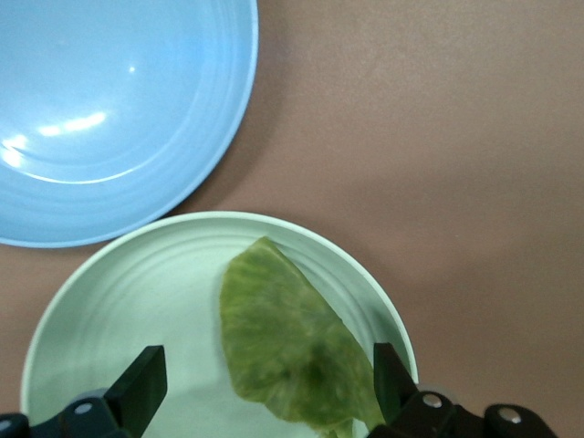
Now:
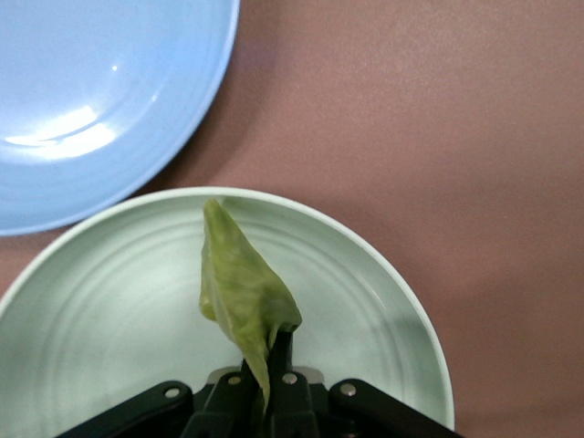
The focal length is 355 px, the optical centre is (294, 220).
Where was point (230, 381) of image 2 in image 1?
on the gripper
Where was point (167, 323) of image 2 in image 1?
[193, 314]
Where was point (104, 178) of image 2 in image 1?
[144, 194]
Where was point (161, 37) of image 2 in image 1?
[193, 71]
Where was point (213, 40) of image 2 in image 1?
[239, 79]
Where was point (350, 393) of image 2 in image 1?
on the gripper
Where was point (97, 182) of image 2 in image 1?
[138, 196]
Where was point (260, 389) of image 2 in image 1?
on the gripper
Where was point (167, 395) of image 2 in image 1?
on the gripper
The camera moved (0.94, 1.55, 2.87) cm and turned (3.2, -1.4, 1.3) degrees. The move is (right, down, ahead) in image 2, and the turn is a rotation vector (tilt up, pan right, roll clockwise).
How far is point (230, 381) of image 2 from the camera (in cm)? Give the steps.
Match in image 1: it moves with the camera, so can't triangulate
Depth by eye: about 11.5 cm
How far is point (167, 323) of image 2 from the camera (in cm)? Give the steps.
Match in image 1: (193, 314)
Lens distortion: small
With the camera's turn undone = (193, 314) rotated by (-3.2, 1.4, -1.3) degrees = (203, 337)
Parallax in x = 203 - 167 = 36 px
Pixels from centre = 203 - 294 = -91 px
Depth = (focal length * move right - pixels from centre * move ahead) / parallax = (355 * 0.94 - (-91) * 2.87) / 36 = (333.7 - (-261.17)) / 36 = 594.87 / 36 = 16.5 cm
